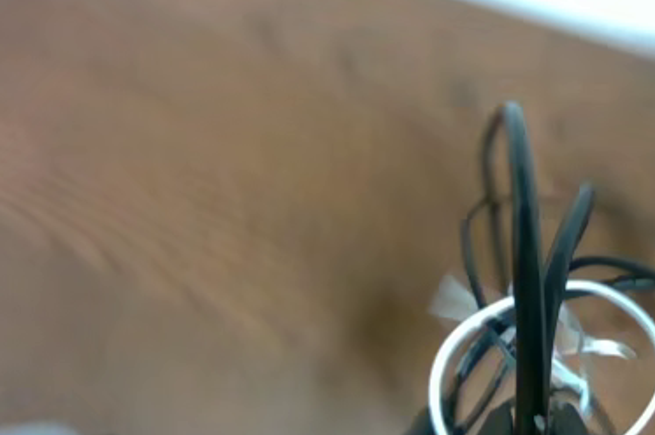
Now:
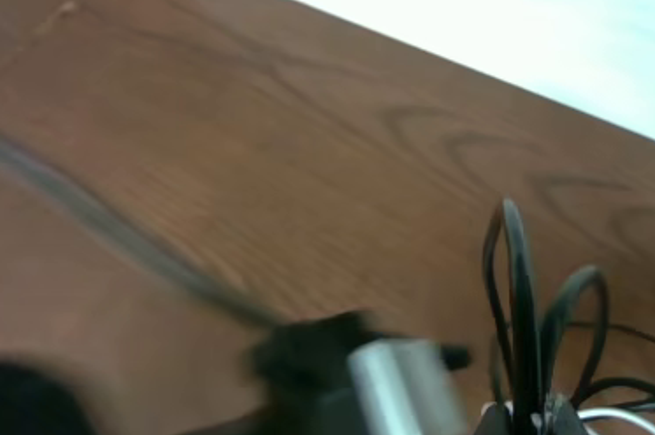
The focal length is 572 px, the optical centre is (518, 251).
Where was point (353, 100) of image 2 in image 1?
[208, 2]
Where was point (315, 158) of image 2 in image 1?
[168, 83]
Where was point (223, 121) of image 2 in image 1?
[39, 44]
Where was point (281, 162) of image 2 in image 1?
[126, 91]
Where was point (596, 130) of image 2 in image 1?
[517, 15]
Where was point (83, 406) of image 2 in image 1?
moved
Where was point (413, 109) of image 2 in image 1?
[286, 7]
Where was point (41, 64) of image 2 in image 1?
out of view
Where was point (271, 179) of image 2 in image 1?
[115, 116]
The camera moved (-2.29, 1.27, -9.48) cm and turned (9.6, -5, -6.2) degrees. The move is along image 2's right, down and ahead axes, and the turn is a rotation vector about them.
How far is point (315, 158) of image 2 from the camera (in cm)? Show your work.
Match in image 1: (168, 83)
Lens distortion: small
With the camera's turn undone = (168, 83) rotated by (-9.6, 5, 6.2) degrees = (258, 157)
Disparity in x = 258 - 315 = -57 px
Pixels from centre = 258 - 518 = -260 px
Depth = (focal length * move right - pixels from centre * move ahead) / disparity = (572 * (-2.29) - (-260) * (-9.48)) / (-57) = (-1309.88 - 2464.8) / (-57) = -3774.68 / (-57) = 66.2 cm
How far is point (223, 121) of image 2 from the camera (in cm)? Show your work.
Match in image 1: (39, 44)
Lens distortion: small
With the camera's turn undone = (39, 44) rotated by (-9.6, 5, 6.2) degrees = (155, 114)
Disparity in x = 155 - 223 = -68 px
Pixels from centre = 155 - 518 = -363 px
Depth = (focal length * move right - pixels from centre * move ahead) / disparity = (572 * (-2.29) - (-363) * (-9.48)) / (-68) = (-1309.88 - 3441.24) / (-68) = -4751.12 / (-68) = 69.9 cm
